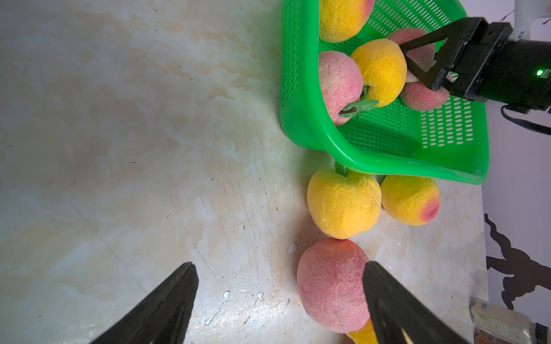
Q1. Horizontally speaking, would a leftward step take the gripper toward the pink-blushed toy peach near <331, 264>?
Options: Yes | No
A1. No

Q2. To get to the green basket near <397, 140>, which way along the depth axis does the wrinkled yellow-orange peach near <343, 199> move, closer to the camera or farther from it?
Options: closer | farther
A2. farther

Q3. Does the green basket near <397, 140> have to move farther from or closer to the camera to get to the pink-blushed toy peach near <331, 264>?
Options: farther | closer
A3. closer

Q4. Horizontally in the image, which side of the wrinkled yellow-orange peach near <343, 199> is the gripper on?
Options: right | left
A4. left

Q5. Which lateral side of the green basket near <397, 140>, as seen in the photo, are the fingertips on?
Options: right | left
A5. left

